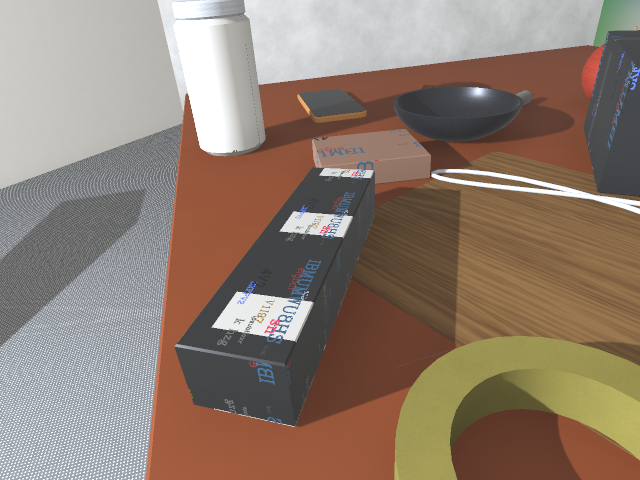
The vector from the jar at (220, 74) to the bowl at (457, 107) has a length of 28 cm.
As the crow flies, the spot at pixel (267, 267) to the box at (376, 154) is 20 cm.
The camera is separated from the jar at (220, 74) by 41 cm.
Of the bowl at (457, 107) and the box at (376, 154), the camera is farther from the bowl.
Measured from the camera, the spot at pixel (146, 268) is 193 cm away.
